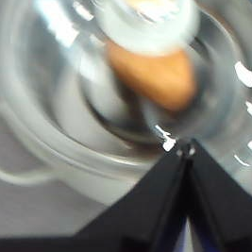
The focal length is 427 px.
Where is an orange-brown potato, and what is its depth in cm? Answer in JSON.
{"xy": [156, 75], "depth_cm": 36.7}
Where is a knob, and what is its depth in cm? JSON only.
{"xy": [145, 7], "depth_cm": 29.3}
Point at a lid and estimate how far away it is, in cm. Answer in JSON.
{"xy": [57, 10], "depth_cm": 39.2}
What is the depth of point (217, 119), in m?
0.434
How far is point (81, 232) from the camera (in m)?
0.081
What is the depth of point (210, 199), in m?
0.092
